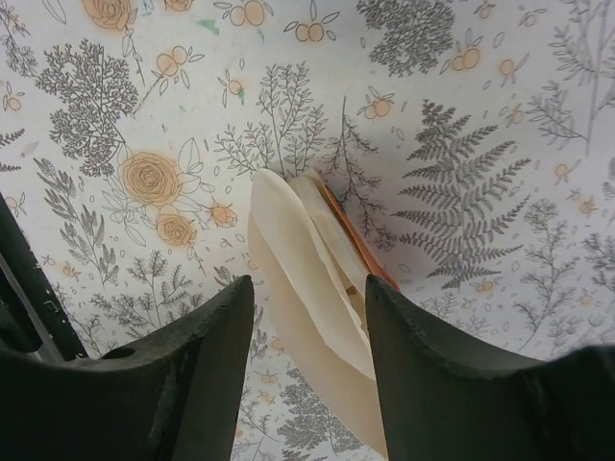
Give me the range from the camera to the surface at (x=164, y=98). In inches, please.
Roughly 9 in from the viewpoint.
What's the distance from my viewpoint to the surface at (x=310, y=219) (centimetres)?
21 cm or so.
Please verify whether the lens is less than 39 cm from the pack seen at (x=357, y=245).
yes
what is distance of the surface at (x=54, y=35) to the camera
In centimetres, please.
Its depth is about 22 cm.
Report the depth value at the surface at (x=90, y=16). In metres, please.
Depth: 0.21 m.
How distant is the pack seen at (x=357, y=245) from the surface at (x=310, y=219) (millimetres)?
About 32 mm.
